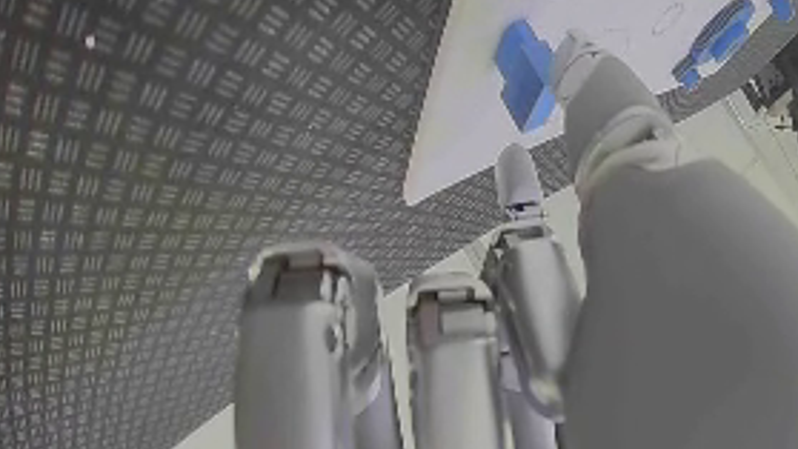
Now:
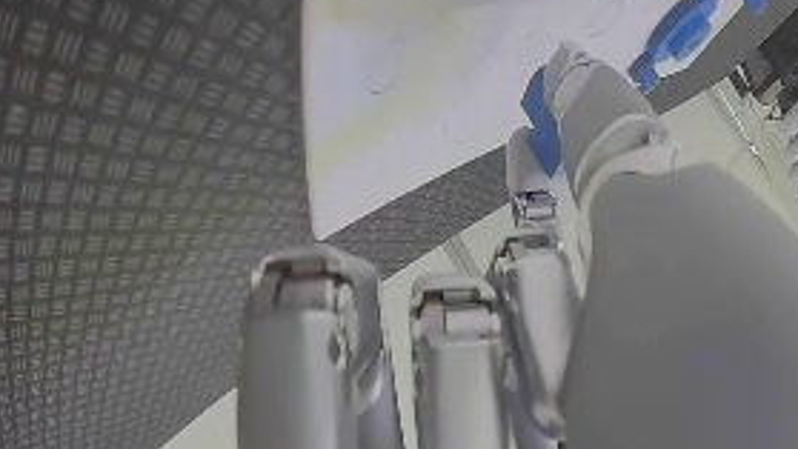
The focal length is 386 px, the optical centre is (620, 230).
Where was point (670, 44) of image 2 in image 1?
[712, 47]
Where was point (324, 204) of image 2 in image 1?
[419, 169]
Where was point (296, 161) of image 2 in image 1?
[411, 120]
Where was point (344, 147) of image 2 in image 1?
[454, 112]
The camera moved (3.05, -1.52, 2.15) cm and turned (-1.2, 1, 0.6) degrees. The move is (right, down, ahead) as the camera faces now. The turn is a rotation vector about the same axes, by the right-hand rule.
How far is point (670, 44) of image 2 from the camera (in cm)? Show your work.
Match in image 1: (712, 47)
Lens distortion: too large to triangulate
Estimated depth ≈ 25.9 cm
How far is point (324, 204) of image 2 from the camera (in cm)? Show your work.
Match in image 1: (419, 169)
Lens distortion: too large to triangulate
Estimated depth ≈ 13.1 cm
